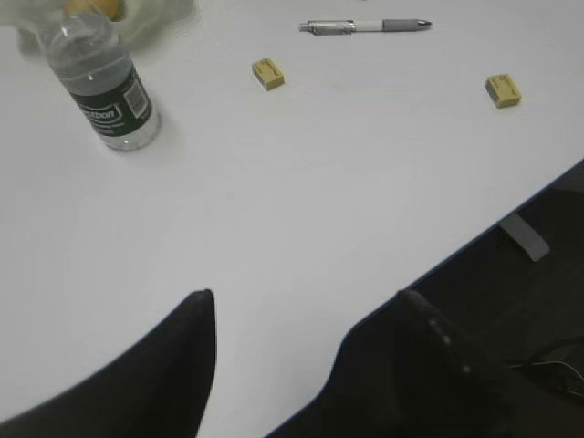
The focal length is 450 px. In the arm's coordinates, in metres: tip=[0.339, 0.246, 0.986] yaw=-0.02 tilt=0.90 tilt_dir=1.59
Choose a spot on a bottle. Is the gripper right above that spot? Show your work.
Bottle: at (86, 52)
Where the gripper would land: (307, 415)
Offset right in the image ~ -0.165 m
Offset up in the image ~ 0.236 m
Image right, in the arm's axes = (cos(yaw), sin(yaw)) = (cos(-0.02), sin(-0.02)) = (1.000, -0.020)
Image up, in the arm's axes = (-sin(yaw), cos(yaw)) = (0.020, 1.000)
Move = offset right * image right + offset up * image up = -0.165 * (1.000, -0.020) + 0.236 * (0.020, 1.000) = (-0.160, 0.239) m
Target = tip + move = (0.339, 0.246) + (-0.160, 0.239) = (0.179, 0.485) m
Distance to move = sqrt((-0.160)**2 + 0.239**2) = 0.288 m
Lined up (within 0.02 m)? 0.288 >= 0.02, so no
